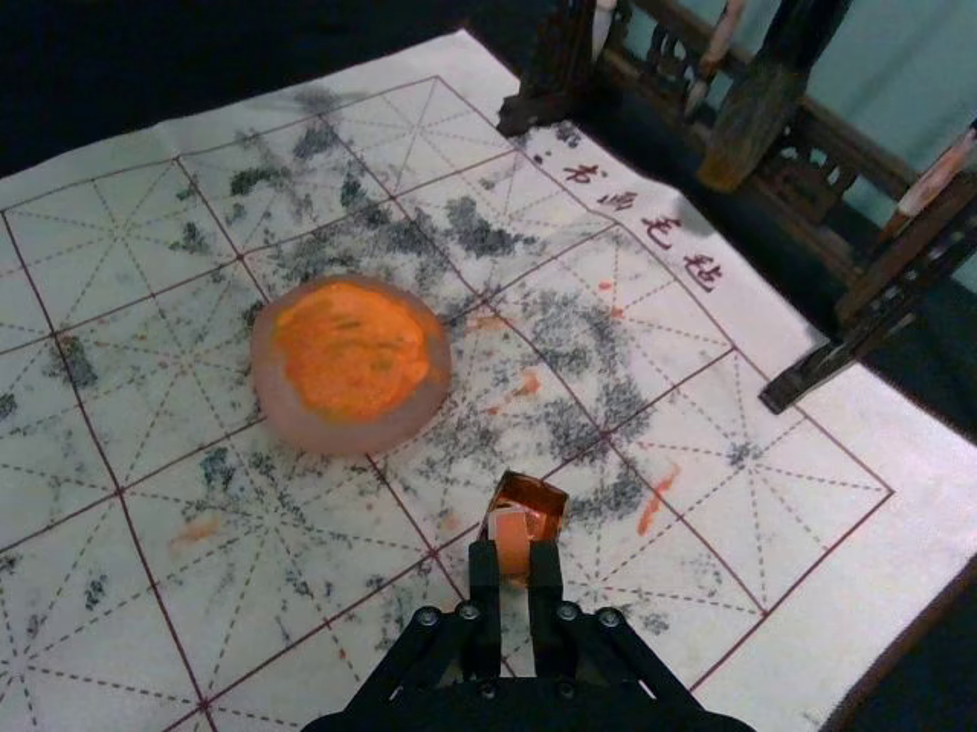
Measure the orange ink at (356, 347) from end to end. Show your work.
Real span ≈ 7.0 cm
Opposite edges: (291, 383), (419, 314)
Span in the image = √((419 - 291)² + (383 - 314)²) = 145 px
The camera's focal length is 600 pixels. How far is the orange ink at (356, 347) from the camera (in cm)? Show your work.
Distance from the camera = focal length · real span / span in the image = 600 · 7.0 / 145 = 29.0 cm
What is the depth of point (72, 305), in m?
0.311
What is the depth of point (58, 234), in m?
0.333
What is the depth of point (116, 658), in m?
0.224
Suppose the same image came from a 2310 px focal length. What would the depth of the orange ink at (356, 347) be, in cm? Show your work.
Distance from the camera = focal length · real span / span in the image = 2310 · 7.0 / 145 = 111.5 cm
